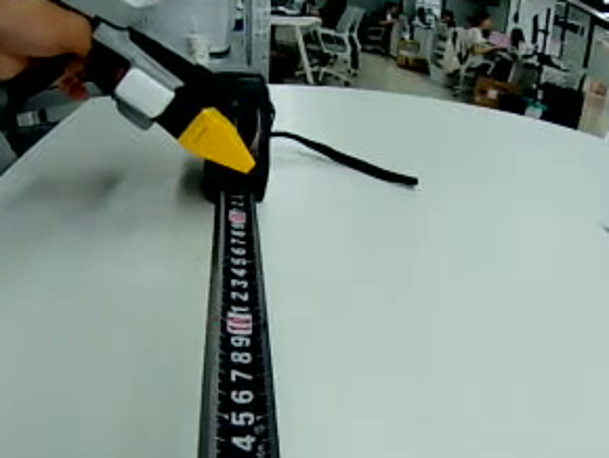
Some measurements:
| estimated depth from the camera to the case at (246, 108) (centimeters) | 29.5 |
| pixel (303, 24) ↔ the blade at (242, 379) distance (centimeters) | 421.7 |
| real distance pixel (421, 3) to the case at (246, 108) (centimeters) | 627.8 |
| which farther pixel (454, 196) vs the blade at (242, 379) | pixel (454, 196) |
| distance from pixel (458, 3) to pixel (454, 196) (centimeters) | 627.3 |
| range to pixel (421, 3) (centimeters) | 547.6 |
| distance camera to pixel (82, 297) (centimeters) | 21.4 |
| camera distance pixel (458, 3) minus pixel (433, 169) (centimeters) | 494.5 |
